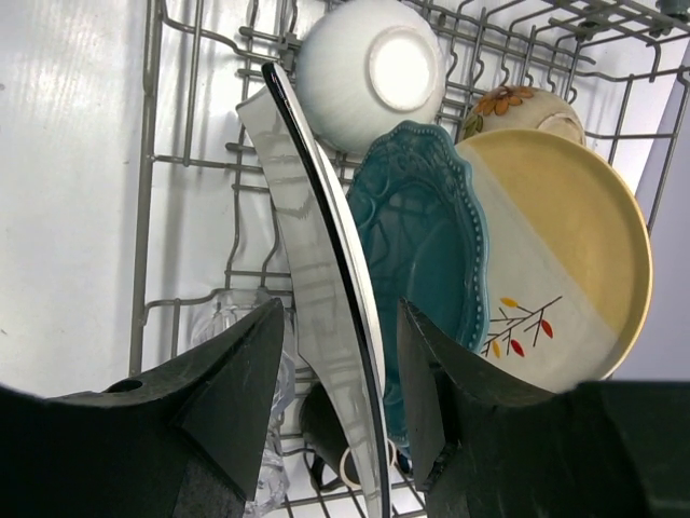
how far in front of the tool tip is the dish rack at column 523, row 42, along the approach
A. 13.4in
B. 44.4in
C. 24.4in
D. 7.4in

A

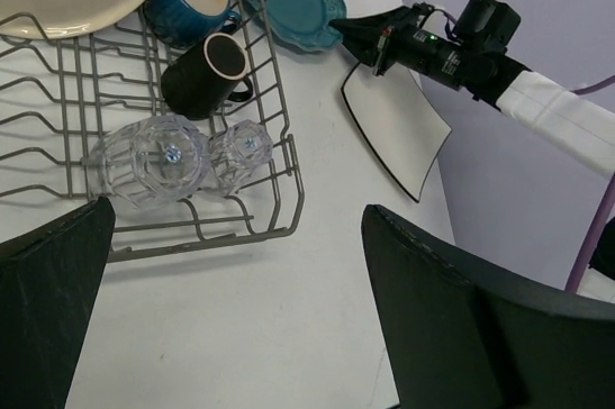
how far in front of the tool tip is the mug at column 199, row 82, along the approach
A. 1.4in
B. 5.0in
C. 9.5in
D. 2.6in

C

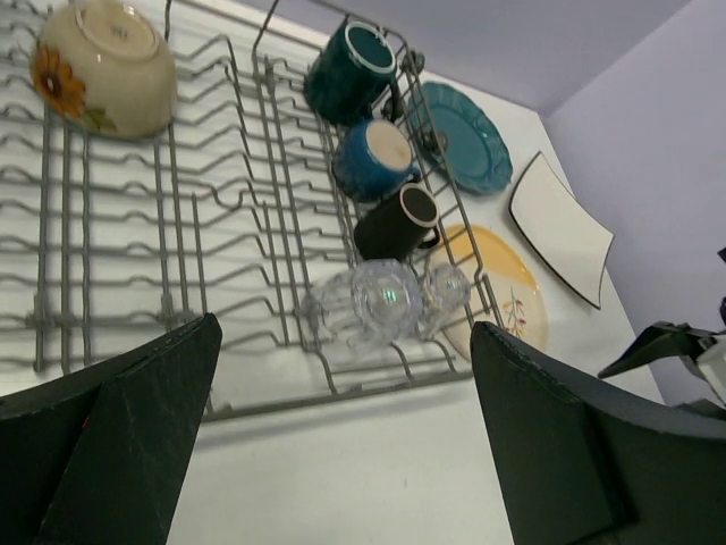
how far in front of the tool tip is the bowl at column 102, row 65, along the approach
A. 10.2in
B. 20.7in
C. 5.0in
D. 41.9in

A

